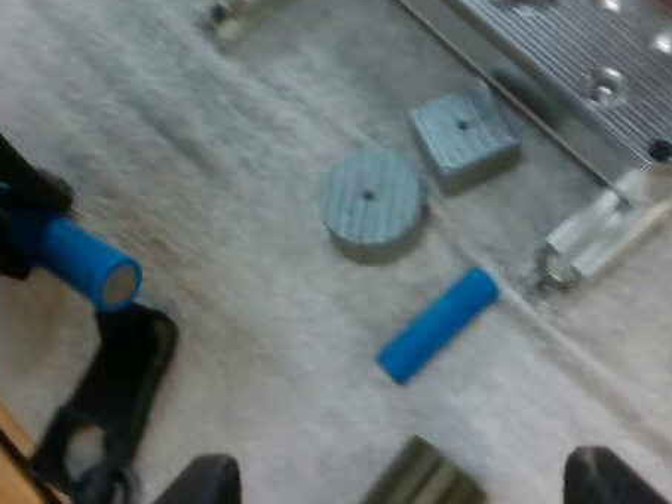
Say the depth of the metal fixture at pixel (567, 0). [centimeters]
Answer: 40.9 centimetres
I'd like the distance from the camera to pixel (506, 172). [centimeters]
Answer: 44.5 centimetres
Can you tell me whether pixel (408, 426) or pixel (140, 117) is closer to the camera?
Answer: pixel (408, 426)
